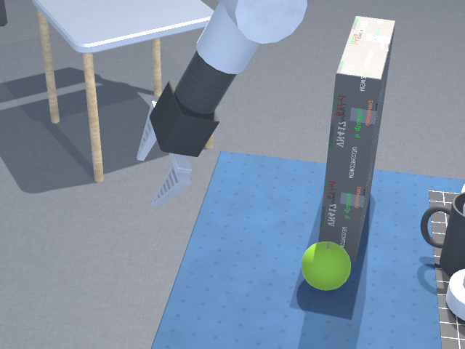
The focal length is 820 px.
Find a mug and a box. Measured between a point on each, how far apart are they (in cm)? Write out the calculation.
Mug: at (453, 236), depth ≈ 113.6 cm
Box: at (355, 131), depth ≈ 106.5 cm
Offset in the image plane ≈ 20.3 cm
Depth offset = 113.6 − 106.5 = 7.1 cm
Distance = √(offset in the image plane² + depth offset²) = √(20.3² + 7.1²) = 21.5 cm
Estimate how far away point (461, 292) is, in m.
1.090
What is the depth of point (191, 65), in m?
0.729
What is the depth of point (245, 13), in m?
0.660
